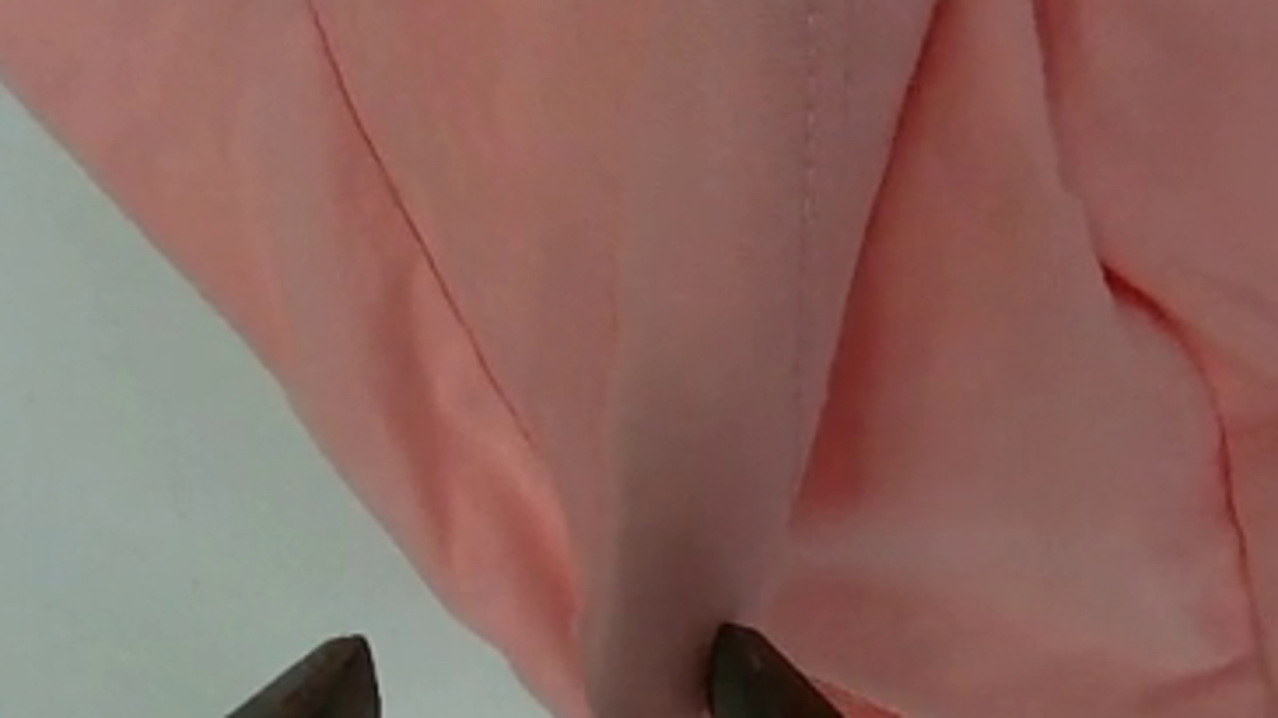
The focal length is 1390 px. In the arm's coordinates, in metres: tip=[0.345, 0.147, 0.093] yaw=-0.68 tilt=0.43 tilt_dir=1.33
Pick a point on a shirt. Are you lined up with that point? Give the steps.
Shirt: pixel (674, 618)
Where the gripper would land: (575, 578)
Gap right in the image ≈ 0.013 m
Gap up in the image ≈ -0.004 m
Image right, in the arm's axes = (cos(yaw), sin(yaw)) = (cos(-0.68), sin(-0.68)) = (0.778, -0.629)
Image up, in the arm's axes = (-sin(yaw), cos(yaw)) = (0.629, 0.778)
Move = gap right × image right + gap up × image up = 0.013 × (0.778, -0.629) + (-0.004) × (0.629, 0.778) = (0.008, -0.011) m
New position = tip + move = (0.345, 0.147) + (0.008, -0.011) = (0.353, 0.136) m
Distance to move = √(0.008² + (-0.011)²) = 0.014 m
Lined up (within 0.02 m)? 0.014 < 0.02, so yes
